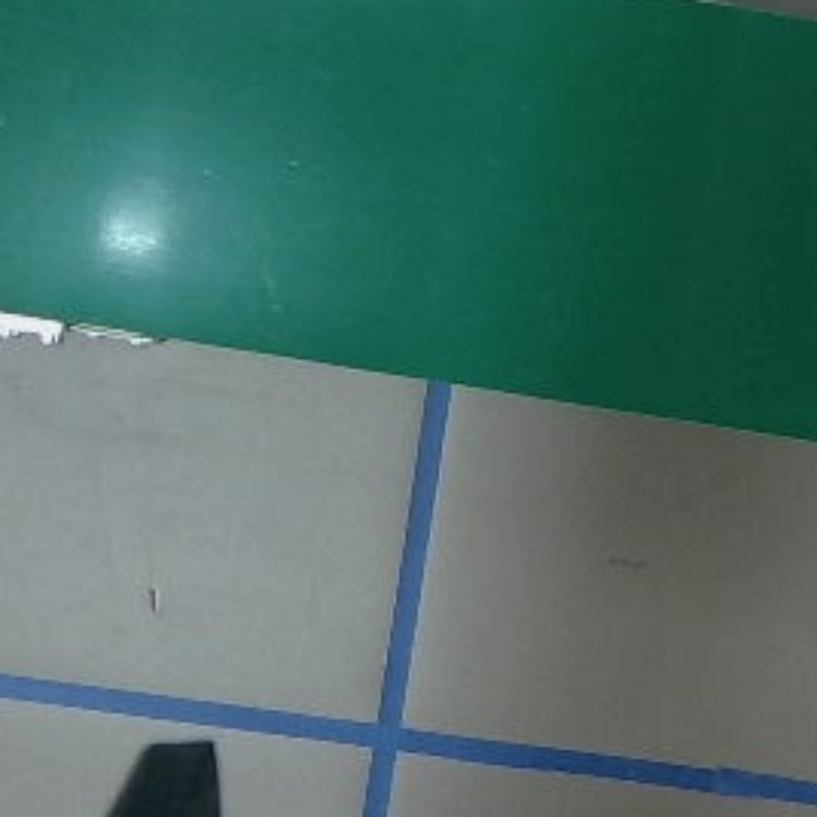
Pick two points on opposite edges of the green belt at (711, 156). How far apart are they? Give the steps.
Real size ≈ 14.8 cm
Edge pixels: (668, 417), (736, 8)
Apparent size = √((736 - 668)² + (417 - 8)²) = 415 px
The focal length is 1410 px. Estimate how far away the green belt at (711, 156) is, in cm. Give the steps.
Depth = focal length · real size / apparent size = 1410 · 14.8 / 415 = 50.3 cm
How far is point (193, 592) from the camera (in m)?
0.582
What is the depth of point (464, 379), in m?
0.507
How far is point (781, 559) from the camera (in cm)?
58.6
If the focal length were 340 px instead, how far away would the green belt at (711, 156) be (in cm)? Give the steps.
Depth = focal length · real size / apparent size = 340 · 14.8 / 415 = 12.1 cm
